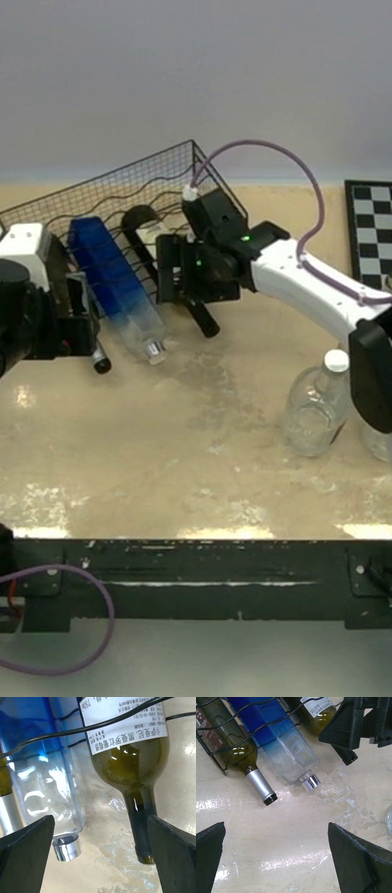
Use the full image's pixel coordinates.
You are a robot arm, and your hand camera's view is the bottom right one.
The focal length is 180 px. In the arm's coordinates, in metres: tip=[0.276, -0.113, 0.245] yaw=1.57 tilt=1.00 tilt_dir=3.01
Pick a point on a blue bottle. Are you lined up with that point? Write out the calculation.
Blue bottle: at (273, 725)
Spot straight below the gripper: (259, 823)
Error right in the image ≈ 0.017 m
Error up in the image ≈ 0.179 m
Image right, in the arm's axes = (cos(yaw), sin(yaw)) = (cos(1.57), sin(1.57)) = (0.001, 1.000)
Image up, in the arm's axes = (-sin(yaw), cos(yaw)) = (-1.000, 0.001)
Move = error right · image right + error up · image up = 0.017 · (0.001, 1.000) + 0.179 · (-1.000, 0.001) = (-0.179, 0.017) m
Target = tip + move = (0.276, -0.113) + (-0.179, 0.017) = (0.097, -0.096) m
Distance to move = √((-0.179)² + 0.017²) = 0.180 m
Lined up (within 0.02 m)? 0.180 ≥ 0.02, so no
